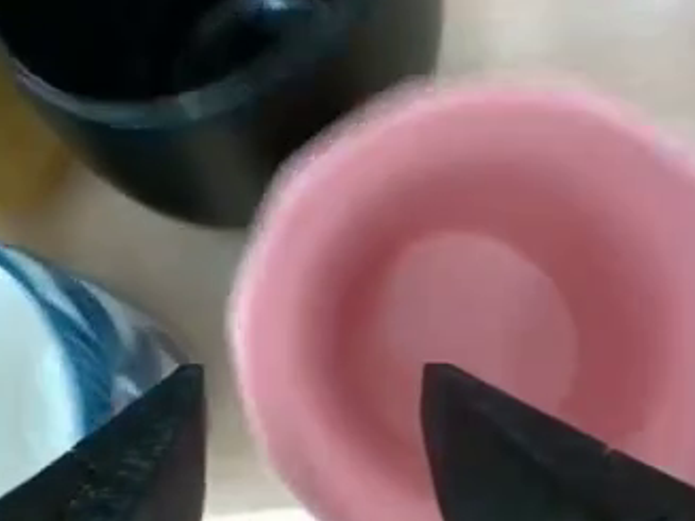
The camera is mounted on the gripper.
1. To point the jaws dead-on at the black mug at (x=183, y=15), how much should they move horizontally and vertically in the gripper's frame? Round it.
3 cm to the left, 6 cm up.
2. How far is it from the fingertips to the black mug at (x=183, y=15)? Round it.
17 cm.
